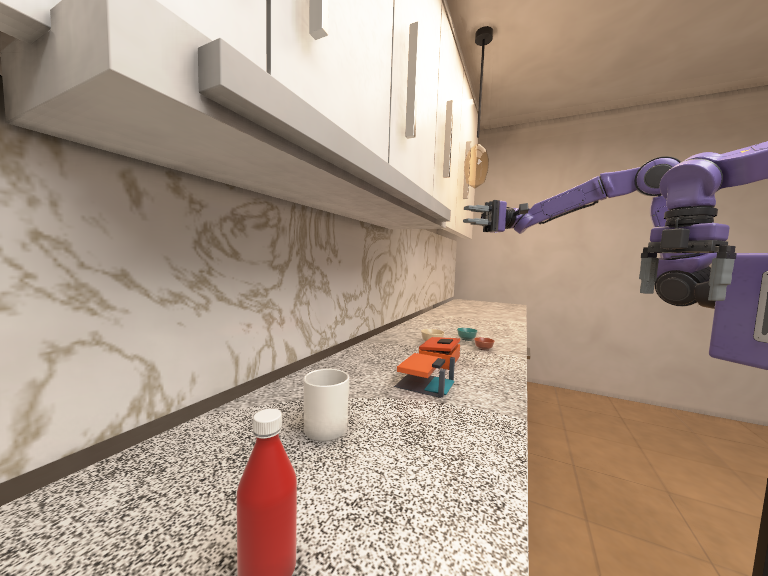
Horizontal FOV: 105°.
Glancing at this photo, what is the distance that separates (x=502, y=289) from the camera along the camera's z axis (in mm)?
3226

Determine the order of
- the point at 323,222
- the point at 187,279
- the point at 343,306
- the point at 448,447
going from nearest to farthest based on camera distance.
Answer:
1. the point at 448,447
2. the point at 187,279
3. the point at 323,222
4. the point at 343,306

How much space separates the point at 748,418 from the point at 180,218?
4.126 metres

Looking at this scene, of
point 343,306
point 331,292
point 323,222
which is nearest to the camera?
point 323,222

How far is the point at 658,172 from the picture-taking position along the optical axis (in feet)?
2.364

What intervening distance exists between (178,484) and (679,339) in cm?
366.4

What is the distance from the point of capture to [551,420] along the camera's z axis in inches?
94.02

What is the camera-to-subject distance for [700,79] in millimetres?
2250

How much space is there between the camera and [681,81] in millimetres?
2281

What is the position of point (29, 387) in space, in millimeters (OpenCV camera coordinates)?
(-512, 144, 423)

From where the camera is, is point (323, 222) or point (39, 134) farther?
point (323, 222)

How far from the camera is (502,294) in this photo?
322.9 centimetres

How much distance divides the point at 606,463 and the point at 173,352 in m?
2.472

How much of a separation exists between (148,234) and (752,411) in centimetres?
414.9

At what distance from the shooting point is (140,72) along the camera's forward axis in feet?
0.942

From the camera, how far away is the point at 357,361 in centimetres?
100.5

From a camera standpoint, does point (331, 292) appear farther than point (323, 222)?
Yes

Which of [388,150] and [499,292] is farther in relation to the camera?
[499,292]

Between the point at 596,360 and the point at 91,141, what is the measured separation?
143.80 inches

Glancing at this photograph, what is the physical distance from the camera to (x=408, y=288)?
1.778m

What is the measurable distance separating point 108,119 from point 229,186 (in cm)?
31.6

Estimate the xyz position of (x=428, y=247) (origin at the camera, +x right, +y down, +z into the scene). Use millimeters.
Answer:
(316, -288, 2081)

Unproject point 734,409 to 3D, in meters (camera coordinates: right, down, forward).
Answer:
(2.980, 1.033, 2.488)
